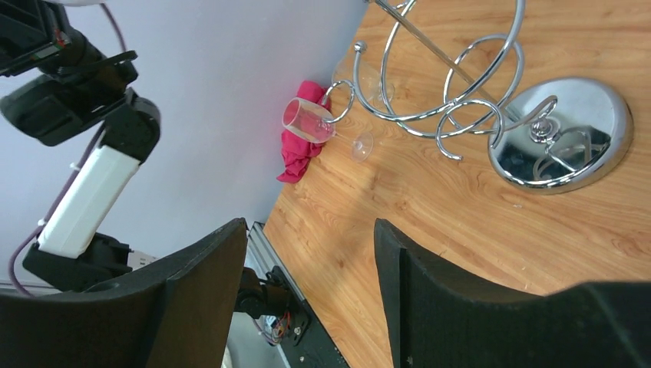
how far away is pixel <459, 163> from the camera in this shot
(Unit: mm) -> 493 mm.
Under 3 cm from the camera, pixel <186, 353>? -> No.
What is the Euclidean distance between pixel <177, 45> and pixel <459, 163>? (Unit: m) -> 0.636 m.
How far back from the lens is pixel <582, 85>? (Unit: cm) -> 37.4 cm.
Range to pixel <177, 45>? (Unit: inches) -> 28.5 in.
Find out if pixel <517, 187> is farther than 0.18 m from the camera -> Yes.
